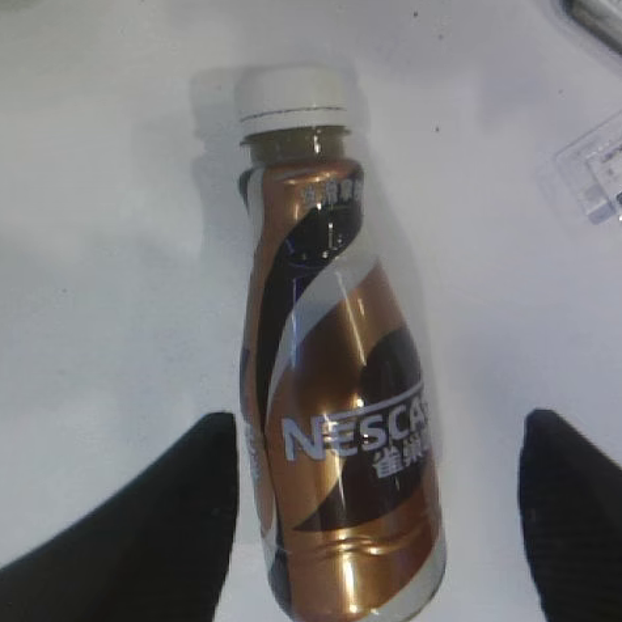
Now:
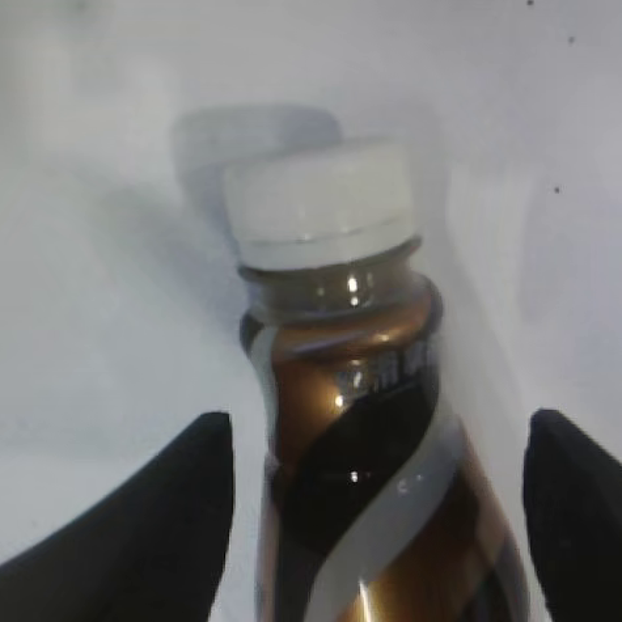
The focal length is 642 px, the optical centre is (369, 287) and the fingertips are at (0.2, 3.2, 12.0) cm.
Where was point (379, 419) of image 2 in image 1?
[326, 221]
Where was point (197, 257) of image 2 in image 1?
[200, 167]
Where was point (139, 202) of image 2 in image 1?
[166, 126]
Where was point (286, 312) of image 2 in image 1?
[269, 160]
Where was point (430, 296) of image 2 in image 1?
[354, 161]
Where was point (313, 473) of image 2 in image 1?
[286, 254]
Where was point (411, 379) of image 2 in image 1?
[345, 203]
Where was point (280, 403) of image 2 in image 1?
[265, 213]
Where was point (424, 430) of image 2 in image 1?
[352, 234]
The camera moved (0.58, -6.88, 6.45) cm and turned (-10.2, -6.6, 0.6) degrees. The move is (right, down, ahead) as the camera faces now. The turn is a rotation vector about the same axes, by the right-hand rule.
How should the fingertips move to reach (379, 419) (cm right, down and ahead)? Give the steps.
In image 1: (326, 221)
Lens distortion: small
Corrected for the turn = (326, 221) rotated by (10.2, 6.6, -0.6) degrees = (399, 102)
Shift in y = 102 − 419 = -317 px
Pixels from centre = 102 − 287 = -185 px
Depth = (focal length × move down − pixels from centre × move ahead) / shift = (642 × (-6.88) − (-185) × 6.45) / (-317) = (-4416.96 − (-1193.25)) / (-317) = -3223.71 / (-317) = 10.2 cm
Right of the camera = (x − centre x) × depth / focal length = (379 − 369) × 10.2 / 642 = 0.2 cm
Down from the camera = (y − centre y) × depth / focal length = (419 − 287) × 10.2 / 642 = 2.1 cm
Offset = (right, down, depth) − fingertips = (0.2, 2.1, 10.2) − (0.2, 3.2, 12.0) = (0.0, -1.1, -1.8) cm
Between the fingers? maybe
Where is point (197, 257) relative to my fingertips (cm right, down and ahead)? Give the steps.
In image 1: (200, 167)
Lens distortion: small
Corrected for the turn = (200, 167) rotated by (10.2, 6.6, -0.6) degrees = (269, 49)
Shift in y = 49 − 257 = -208 px
Pixels from centre = 49 − 287 = -238 px
Depth = (focal length × move down − pixels from centre × move ahead) / shift = (642 × (-6.88) − (-238) × 6.45) / (-208) = (-4416.96 − (-1535.1)) / (-208) = -2881.86 / (-208) = 13.9 cm
Right of the camera = (x − centre x) × depth / focal length = (197 − 369) × 13.9 / 642 = -3.7 cm
Down from the camera = (y − centre y) × depth / focal length = (257 − 287) × 13.9 / 642 = -0.6 cm
Offset = (right, down, depth) − fingertips = (-3.7, -0.6, 13.9) − (0.2, 3.2, 12.0) = (-3.9, -3.8, 1.9) cm
Between the fingers? no
